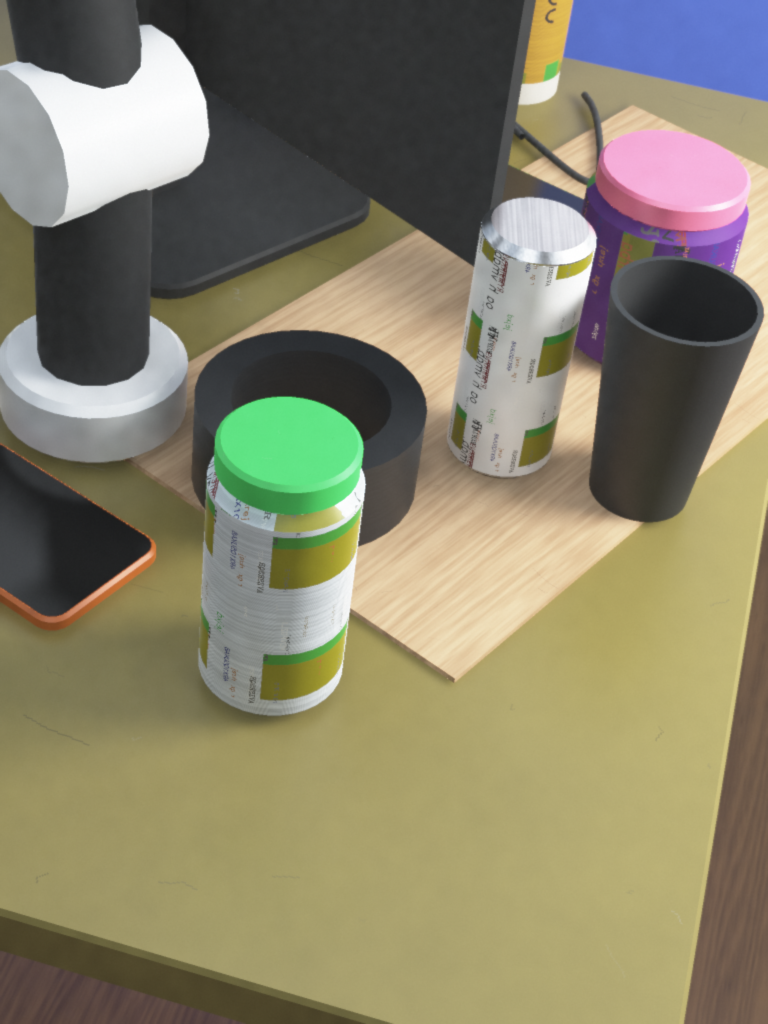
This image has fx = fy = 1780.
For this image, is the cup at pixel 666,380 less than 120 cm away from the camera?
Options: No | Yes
Yes
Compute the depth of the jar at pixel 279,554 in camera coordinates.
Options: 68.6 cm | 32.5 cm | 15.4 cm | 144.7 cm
68.6 cm
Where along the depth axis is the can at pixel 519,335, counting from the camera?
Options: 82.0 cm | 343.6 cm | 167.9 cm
82.0 cm
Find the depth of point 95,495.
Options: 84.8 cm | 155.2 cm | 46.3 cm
84.8 cm
